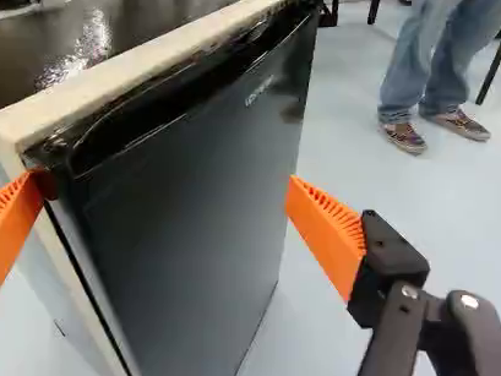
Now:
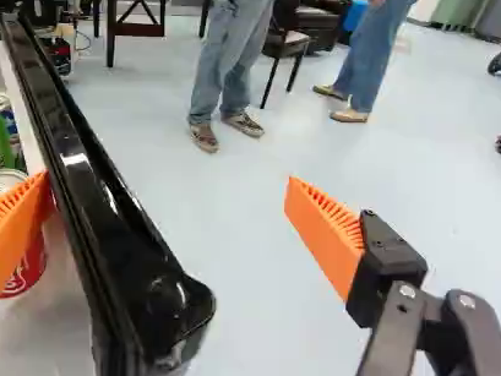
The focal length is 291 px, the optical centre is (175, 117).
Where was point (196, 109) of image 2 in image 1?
[388, 102]
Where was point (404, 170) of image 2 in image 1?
out of view
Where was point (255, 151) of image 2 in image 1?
[475, 156]
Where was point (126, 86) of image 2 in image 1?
hidden
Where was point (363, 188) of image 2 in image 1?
out of view
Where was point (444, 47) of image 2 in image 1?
out of view
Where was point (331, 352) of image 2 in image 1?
out of view
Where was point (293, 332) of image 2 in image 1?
out of view
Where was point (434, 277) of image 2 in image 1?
out of view
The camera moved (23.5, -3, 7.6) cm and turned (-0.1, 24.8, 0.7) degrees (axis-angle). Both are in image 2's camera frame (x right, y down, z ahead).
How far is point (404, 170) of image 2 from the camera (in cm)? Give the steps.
In image 1: out of view, so can't triangulate
Estimated depth ≈ 158.1 cm
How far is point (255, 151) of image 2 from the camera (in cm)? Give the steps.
In image 1: (475, 156)
Lens distortion: too large to triangulate
Estimated depth ≈ 154.9 cm
